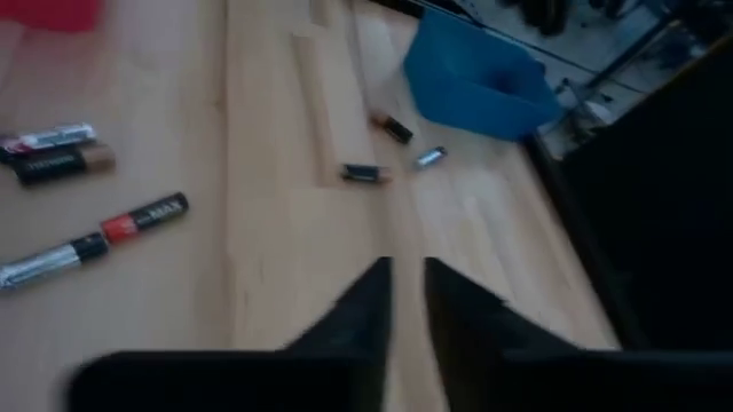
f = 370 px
- Is the slim silver-and-black cylindrical battery seen at column 62, row 258 inside the sphere of radius 10 cm centered on the gripper fingertips?
- no
- Camera stays still; the red-ended battery seen at column 123, row 227 moves. Right or left to be horizontally centred?
- right
